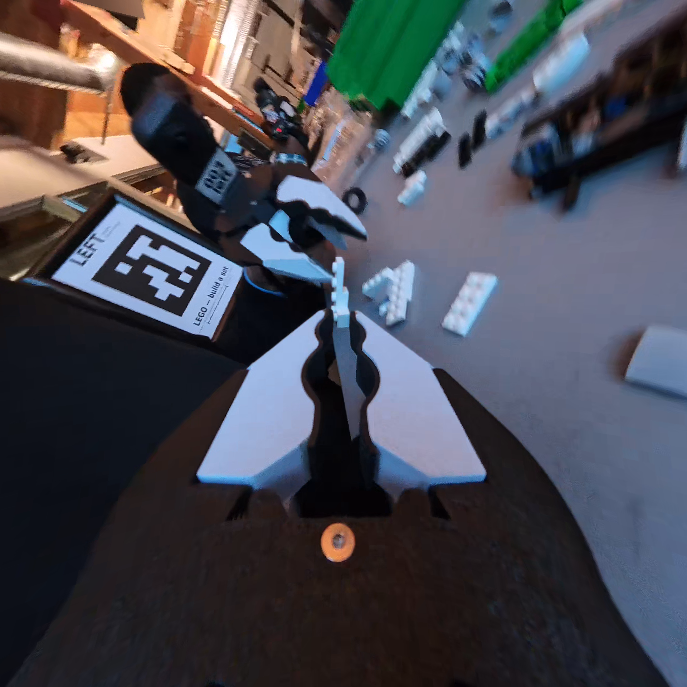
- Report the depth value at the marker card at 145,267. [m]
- Around 0.55 m.
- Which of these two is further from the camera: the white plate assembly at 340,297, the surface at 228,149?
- Probably the surface at 228,149.
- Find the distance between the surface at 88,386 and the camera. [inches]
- 9 in, roughly.
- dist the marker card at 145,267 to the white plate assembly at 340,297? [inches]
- Looks like 23 in.
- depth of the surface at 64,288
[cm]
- About 48 cm.
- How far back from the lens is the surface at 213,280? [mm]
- I'd estimate 619 mm.
